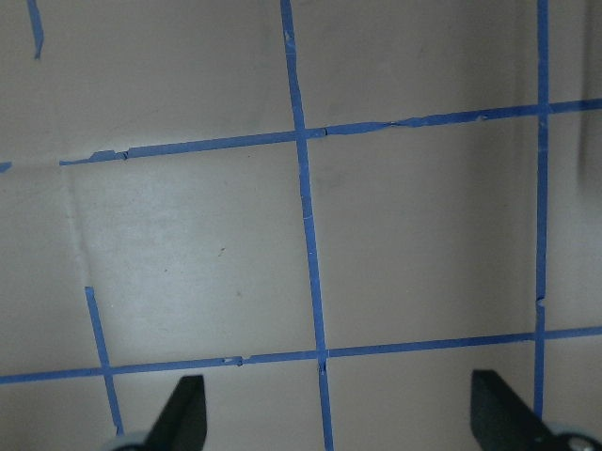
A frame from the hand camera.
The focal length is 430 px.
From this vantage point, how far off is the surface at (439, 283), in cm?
46.5 cm.
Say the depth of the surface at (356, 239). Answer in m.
0.457 m.
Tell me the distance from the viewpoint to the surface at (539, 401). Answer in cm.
49.2 cm.
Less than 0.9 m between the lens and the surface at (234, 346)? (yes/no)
Yes.
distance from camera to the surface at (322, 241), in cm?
45.9 cm.
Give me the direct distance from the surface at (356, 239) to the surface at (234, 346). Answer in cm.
18.2 cm.
